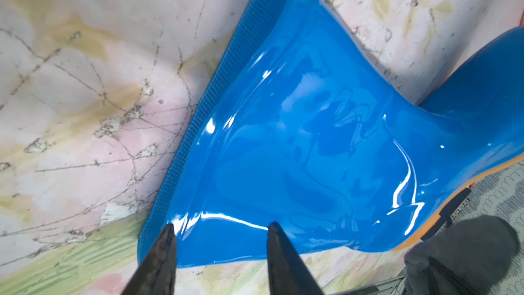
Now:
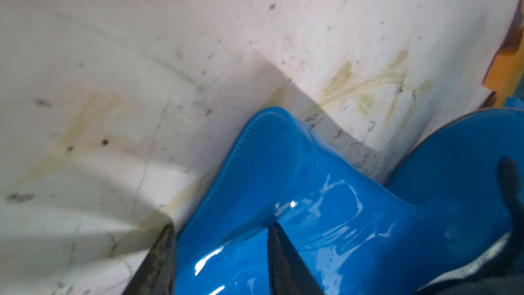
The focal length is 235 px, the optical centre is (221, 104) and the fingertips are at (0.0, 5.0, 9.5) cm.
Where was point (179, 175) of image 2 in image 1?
[226, 14]
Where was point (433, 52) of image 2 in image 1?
out of view
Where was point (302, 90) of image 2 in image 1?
out of view
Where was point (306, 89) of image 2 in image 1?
out of view
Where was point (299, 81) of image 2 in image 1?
out of view
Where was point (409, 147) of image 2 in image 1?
[432, 82]
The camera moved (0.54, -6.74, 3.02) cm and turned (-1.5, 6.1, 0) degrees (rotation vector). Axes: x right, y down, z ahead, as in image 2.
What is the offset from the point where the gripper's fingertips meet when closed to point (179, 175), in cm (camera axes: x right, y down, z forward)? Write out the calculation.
Match in image 1: (226, 14)
Lens distortion: small
With the camera's turn undone = (226, 14) rotated by (1.5, -6.1, 0) degrees = (201, 7)
Parallax in y = 7 − 175 = -168 px
Pixels from centre = 7 − 104 = -97 px
Depth = (focal length × move down − pixels from centre × move ahead) ÷ parallax = (235 × (-6.74) − (-97) × 3.02) ÷ (-168) = (-1583.9 − (-292.94)) ÷ (-168) = -1290.96 ÷ (-168) = 7.7 cm
Right of the camera = (x − centre x) × depth ÷ focal length = (179 − 221) × 7.7 ÷ 235 = -1.4 cm
Down from the camera = (y − centre y) × depth ÷ focal length = (175 − 104) × 7.7 ÷ 235 = 2.3 cm
Offset = (right, down, depth) − fingertips = (-1.4, 2.3, 7.7) − (0.0, 5.0, 9.5) = (-1.4, -2.7, -1.8) cm
Is that point where the fingertips would close? no
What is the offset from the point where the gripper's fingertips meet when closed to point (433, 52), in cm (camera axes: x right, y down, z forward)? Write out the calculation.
Match in image 1: out of view, so can't triangulate
Depth ≈ 16.1 cm
Right of the camera ≈ 14.6 cm
Down from the camera ≈ -3.4 cm
Offset = (right, down, depth) − fingertips = (14.6, -3.4, 16.1) − (0.0, 5.0, 9.5) = (14.6, -8.4, 6.6) cm
Is that point where the fingertips would close? no
